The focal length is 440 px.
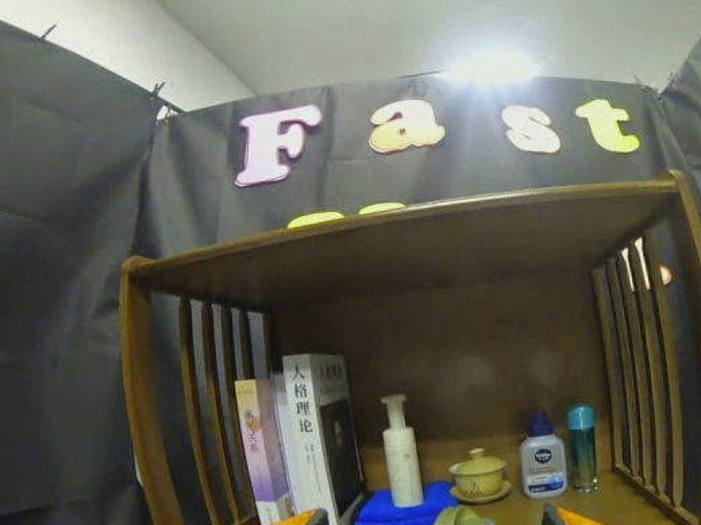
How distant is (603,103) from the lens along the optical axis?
126.7 cm

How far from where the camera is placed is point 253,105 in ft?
4.75

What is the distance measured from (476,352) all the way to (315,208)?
2.483 feet

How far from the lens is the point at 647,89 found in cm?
126.7

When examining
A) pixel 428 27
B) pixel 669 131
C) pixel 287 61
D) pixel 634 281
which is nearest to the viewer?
pixel 634 281

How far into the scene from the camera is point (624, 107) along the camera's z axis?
125.1cm

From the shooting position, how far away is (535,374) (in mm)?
602

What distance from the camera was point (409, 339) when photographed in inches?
26.44

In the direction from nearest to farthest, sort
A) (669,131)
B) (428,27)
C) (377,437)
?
(377,437) → (669,131) → (428,27)

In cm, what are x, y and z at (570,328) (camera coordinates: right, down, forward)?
(33.5, 10.9, 61.0)

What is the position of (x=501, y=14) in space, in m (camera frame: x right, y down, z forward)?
(0.682, -1.579, 1.916)

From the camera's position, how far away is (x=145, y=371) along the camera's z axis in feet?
1.33

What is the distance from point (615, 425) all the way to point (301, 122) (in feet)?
4.28

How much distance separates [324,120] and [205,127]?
40.3 centimetres

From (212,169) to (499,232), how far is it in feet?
3.67

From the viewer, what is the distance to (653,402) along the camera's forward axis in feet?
1.25

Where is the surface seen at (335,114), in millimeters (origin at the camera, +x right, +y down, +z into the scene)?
(-69, -564, 1393)

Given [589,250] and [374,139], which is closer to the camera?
[589,250]

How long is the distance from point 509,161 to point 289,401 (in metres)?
1.05

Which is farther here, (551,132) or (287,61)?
(287,61)

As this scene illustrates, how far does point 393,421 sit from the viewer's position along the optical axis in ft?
1.81

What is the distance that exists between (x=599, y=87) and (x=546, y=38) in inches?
39.60

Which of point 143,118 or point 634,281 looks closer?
point 634,281
